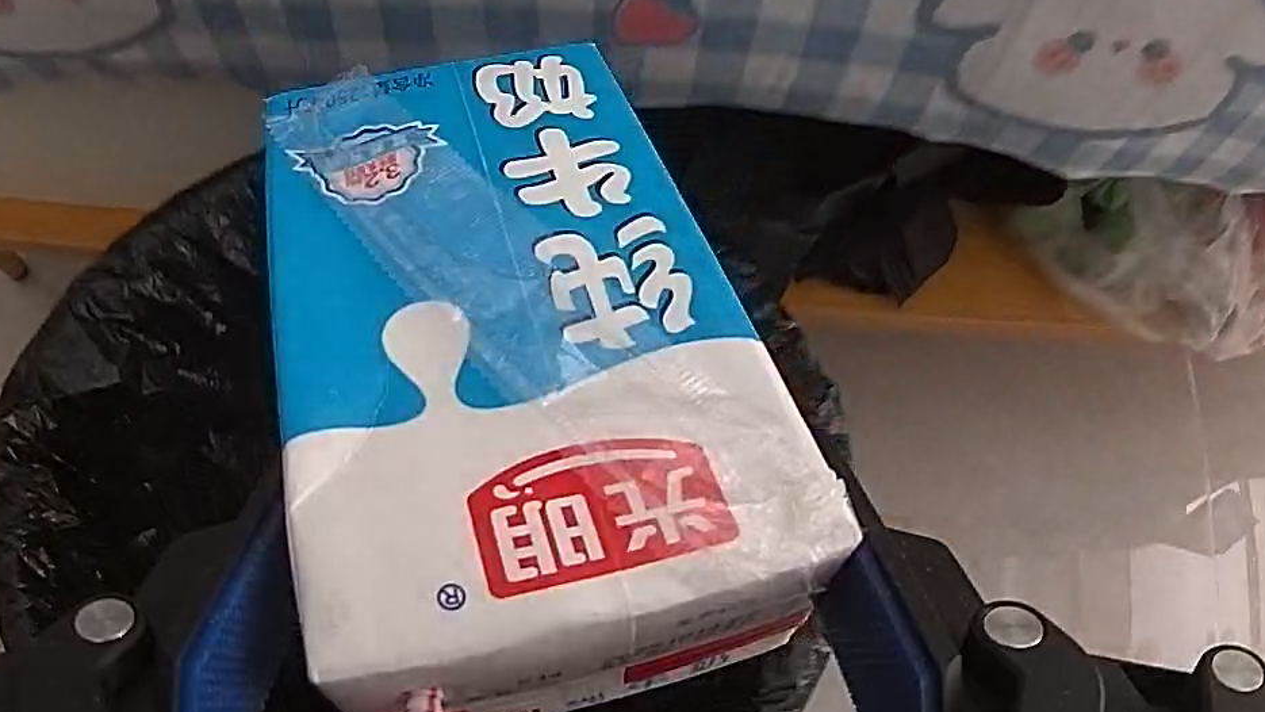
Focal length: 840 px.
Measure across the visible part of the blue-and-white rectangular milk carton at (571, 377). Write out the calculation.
True span ~ 6.2 cm
Edge pixels: (282, 425), (763, 346)
Span in the image = sqrt((763 - 282)**2 + (425 - 346)**2) = 487 px
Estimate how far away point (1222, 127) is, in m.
0.217
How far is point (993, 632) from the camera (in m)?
0.068
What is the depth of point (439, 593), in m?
0.084
